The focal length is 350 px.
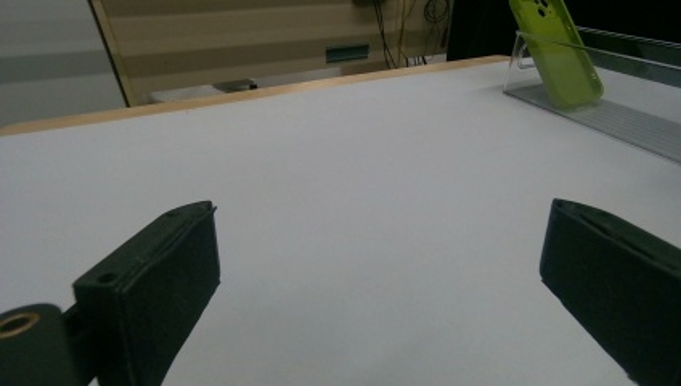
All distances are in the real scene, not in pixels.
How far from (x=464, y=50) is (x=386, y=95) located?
1252 mm

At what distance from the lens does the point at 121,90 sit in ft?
4.065

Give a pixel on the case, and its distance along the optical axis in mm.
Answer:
(558, 52), 373 mm

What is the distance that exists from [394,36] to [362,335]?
5.440 feet

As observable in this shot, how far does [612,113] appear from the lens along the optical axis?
0.339 metres

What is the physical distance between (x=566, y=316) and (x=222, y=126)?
0.326 metres

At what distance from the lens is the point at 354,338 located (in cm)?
16.2

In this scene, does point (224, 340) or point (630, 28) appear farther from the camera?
point (630, 28)

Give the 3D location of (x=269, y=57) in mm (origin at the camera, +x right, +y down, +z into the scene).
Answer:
(-296, -558, 1429)

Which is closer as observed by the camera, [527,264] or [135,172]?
[527,264]

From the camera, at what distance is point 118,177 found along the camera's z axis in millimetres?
277

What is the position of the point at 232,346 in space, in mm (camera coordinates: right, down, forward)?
(-50, 70, 158)

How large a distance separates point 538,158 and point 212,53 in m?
1.324

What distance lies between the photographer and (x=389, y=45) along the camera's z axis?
5.314ft

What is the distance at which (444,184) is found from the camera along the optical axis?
0.271 metres

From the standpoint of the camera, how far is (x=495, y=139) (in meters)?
0.336

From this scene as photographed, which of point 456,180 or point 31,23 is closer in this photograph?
point 456,180

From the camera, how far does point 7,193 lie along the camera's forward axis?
25.8 centimetres
